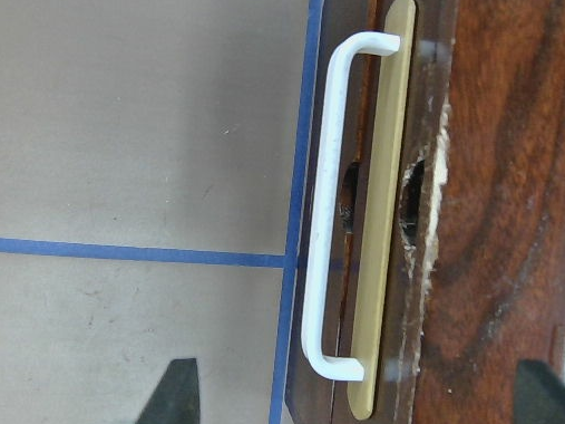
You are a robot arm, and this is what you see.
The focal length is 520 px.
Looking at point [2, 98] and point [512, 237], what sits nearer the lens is point [512, 237].
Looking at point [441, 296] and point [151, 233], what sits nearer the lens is point [441, 296].
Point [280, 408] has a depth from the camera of 426 millimeters.
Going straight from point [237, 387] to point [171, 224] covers 140 millimeters.
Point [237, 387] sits 419 millimeters from the camera.
